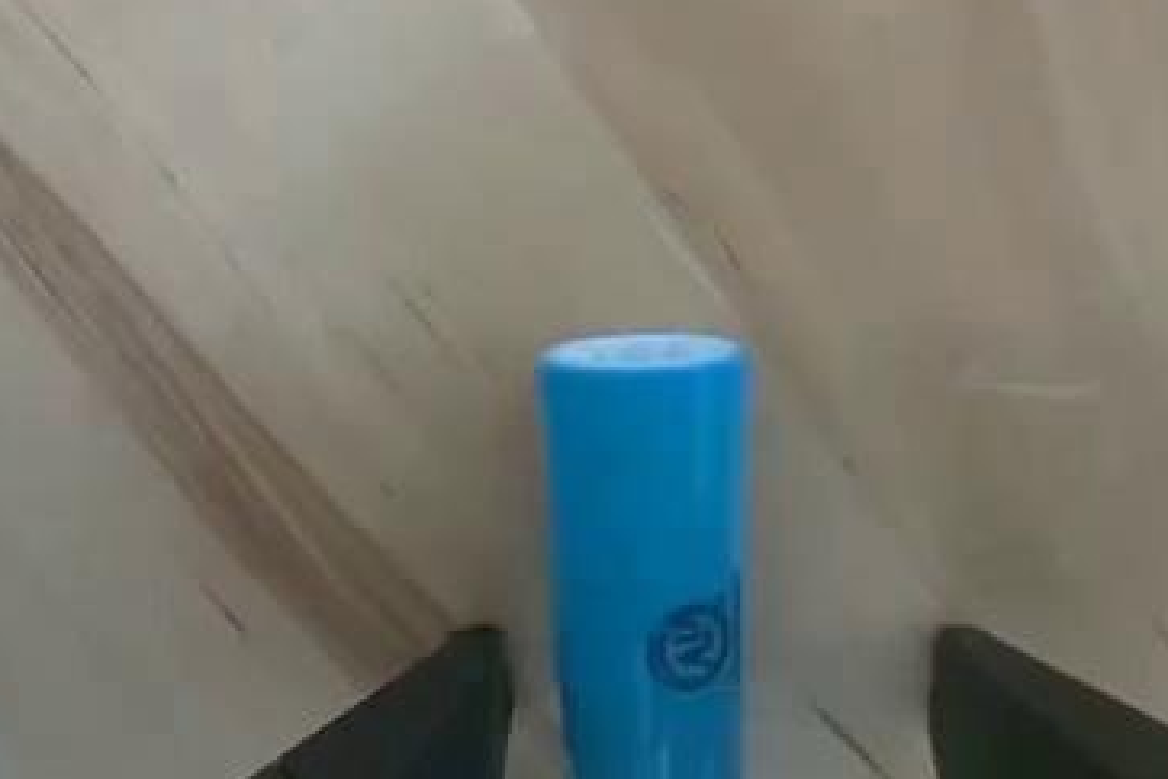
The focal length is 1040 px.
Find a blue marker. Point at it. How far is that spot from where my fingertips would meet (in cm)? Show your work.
Where the fingertips would meet: pixel (728, 673), depth ≈ 10.9 cm
Blue marker: pixel (641, 394), depth ≈ 8.1 cm
Ahead = object depth - fingertip depth = 8.1 - 10.9 = -2.8 cm
Right of the fingertips ≈ -0.9 cm
Down from the fingertips ≈ -2.6 cm
Straight-line distance = √(ahead² + right² + down²) = √((-2.8)² + (-0.9)² + (-2.6)²) = 3.9 cm
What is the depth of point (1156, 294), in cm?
9.5
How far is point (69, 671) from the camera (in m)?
0.11
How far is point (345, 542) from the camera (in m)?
0.10
